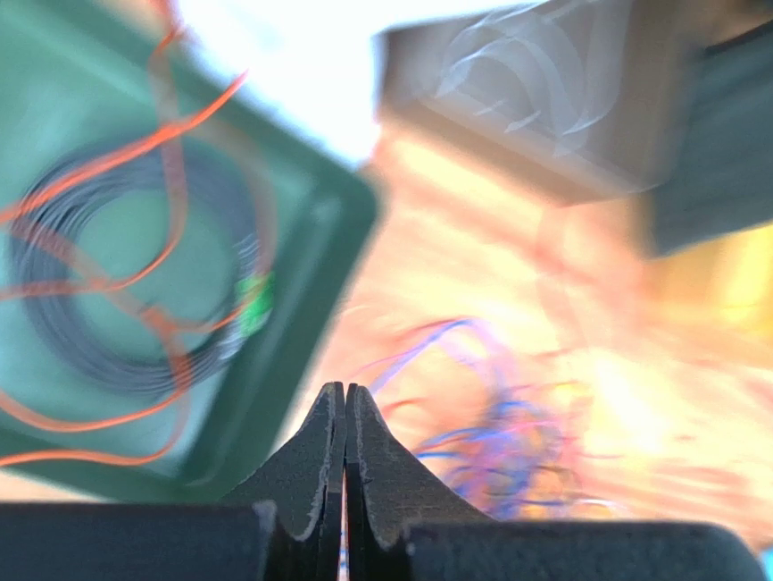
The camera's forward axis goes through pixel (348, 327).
Hey, could you tell me where the small green tag sits relative to the gripper camera? Give me x, y, z in inches, with the axes defined as x right, y down, z forward. -> (-2.0, -1.0, 12.6)
